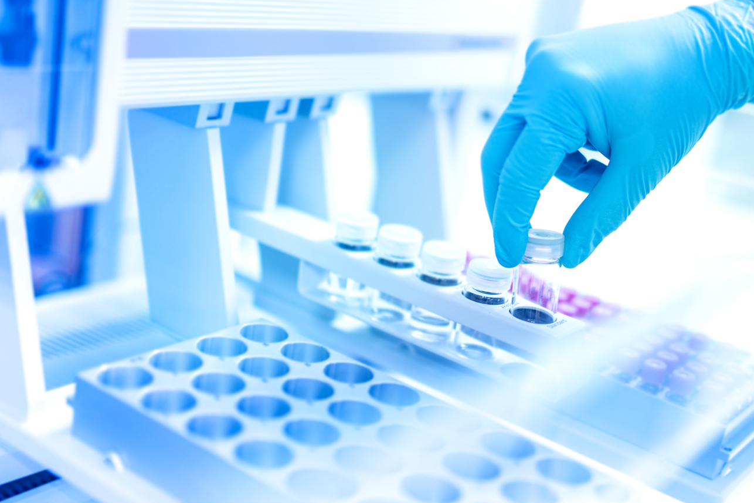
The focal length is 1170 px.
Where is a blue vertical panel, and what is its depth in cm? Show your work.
Position in the image: (184, 222)
Endpoints: (163, 117), (200, 332)
Apparent size = √((200 − 163)² + (332 − 117)²) = 218 px
Actual size ≈ 11.4 cm
Distance from the camera = focal length × actual size ÷ apparent size = 1170 × 11.4 ÷ 218 = 61.2 cm
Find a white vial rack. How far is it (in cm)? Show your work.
Position in the image: (399, 286)
Endpoints: (231, 211), (570, 353)
Apparent size = √((570 − 231)² + (353 − 211)²) = 368 px
Actual size ≈ 18.9 cm
Distance from the camera = focal length × actual size ÷ apparent size = 1170 × 18.9 ÷ 368 = 60.1 cm
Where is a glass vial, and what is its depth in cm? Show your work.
Position in the image: (441, 276)
Endpoints: (425, 340), (447, 241)
Apparent size = √((447 − 425)² + (340 − 241)²) = 101 px
Actual size ≈ 5.2 cm
Distance from the camera = focal length × actual size ÷ apparent size = 1170 × 5.2 ÷ 101 = 60.2 cm
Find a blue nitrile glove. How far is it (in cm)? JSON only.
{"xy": [622, 113], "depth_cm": 58.2}
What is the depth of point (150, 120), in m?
0.62
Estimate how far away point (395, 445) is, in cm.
49.6
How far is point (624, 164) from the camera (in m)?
0.59
